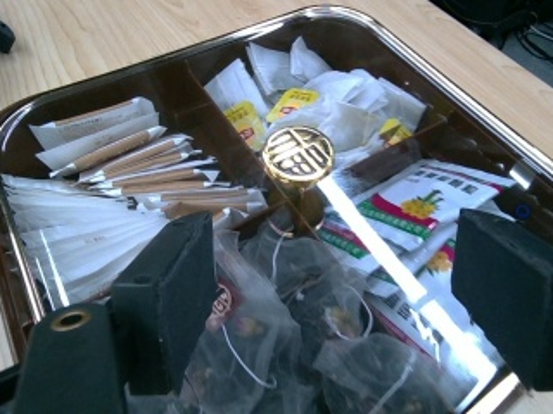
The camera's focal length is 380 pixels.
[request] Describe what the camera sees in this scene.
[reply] A dark, divided tray with a clear lid sits on a light wood-grain table, and the lid has a round gold handle with a cut-out design. Its compartments hold thin paper packets, white bags with yellow tags, see-through mesh pouches and flat packets with a yellow flower printed on them. Dark gripper jaws reach in from both sides at the bottom of the view.
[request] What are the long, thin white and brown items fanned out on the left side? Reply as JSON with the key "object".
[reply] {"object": "stick-shaped paper packets"}
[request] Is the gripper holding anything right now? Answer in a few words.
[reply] No, its jaws are open and empty.
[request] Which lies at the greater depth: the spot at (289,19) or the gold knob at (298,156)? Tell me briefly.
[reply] the spot at (289,19)
